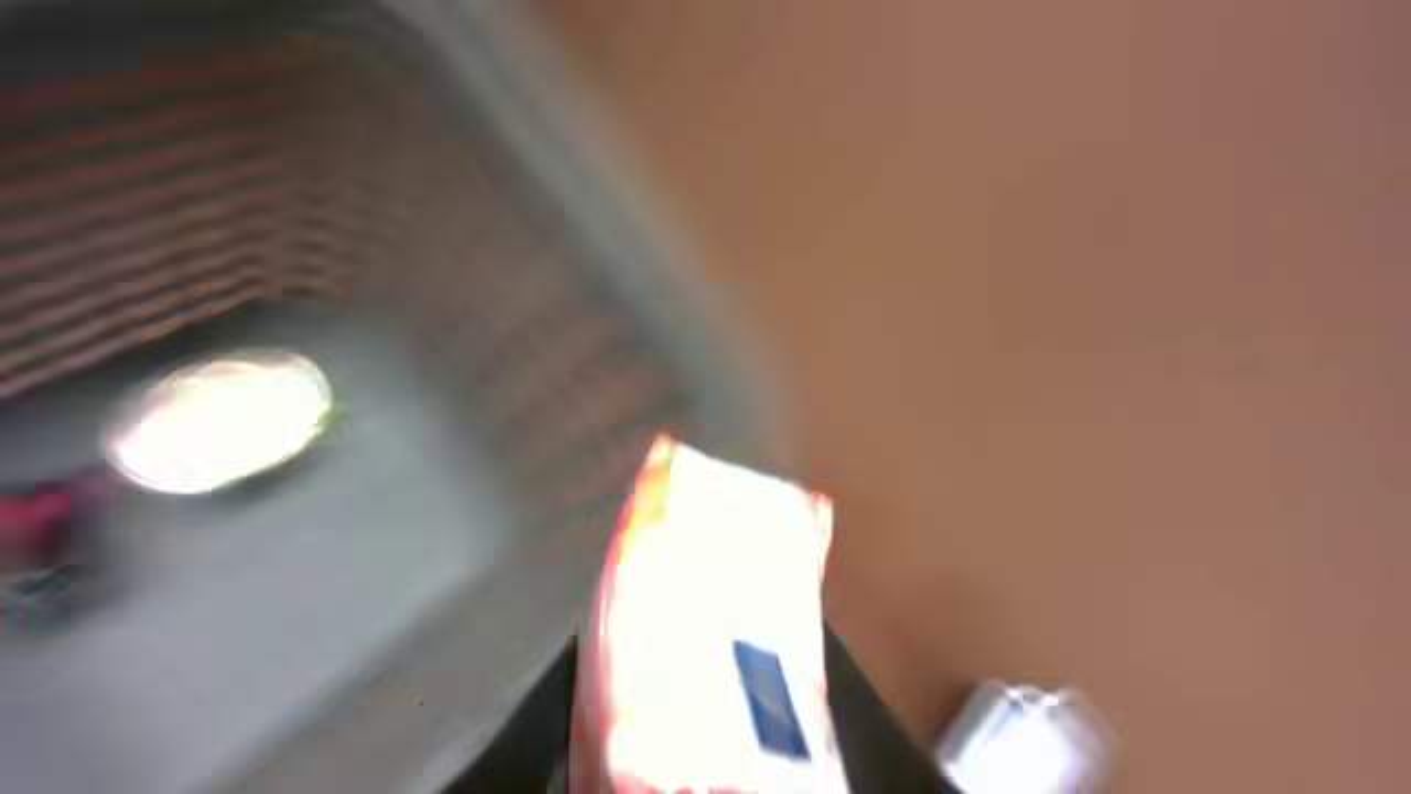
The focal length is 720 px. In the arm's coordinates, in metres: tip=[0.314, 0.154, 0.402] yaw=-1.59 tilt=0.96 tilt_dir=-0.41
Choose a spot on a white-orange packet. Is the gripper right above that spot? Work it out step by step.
White-orange packet: pixel (706, 585)
Spot straight below the gripper: (372, 685)
Offset right in the picture ≈ -0.015 m, ignoring height (the point only appears right of the landing spot because of the viewpoint)
Offset up in the picture ≈ 0.004 m
Picture right, in the arm's axes = (cos(yaw), sin(yaw)) = (cos(-1.59), sin(-1.59)) = (-0.019, -1.000)
Picture up, in the arm's axes = (-sin(yaw), cos(yaw)) = (1.000, -0.019)
Move = offset right × picture right + offset up × picture up = -0.015 × (-0.019, -1.000) + 0.004 × (1.000, -0.019) = (0.004, 0.015) m
Goal = tip + move = (0.314, 0.154) + (0.004, 0.015) = (0.318, 0.169) m
Length of the move = √(0.004² + 0.015²) = 0.016 m
Lined up (within 0.02 m)? 0.016 < 0.02, so yes
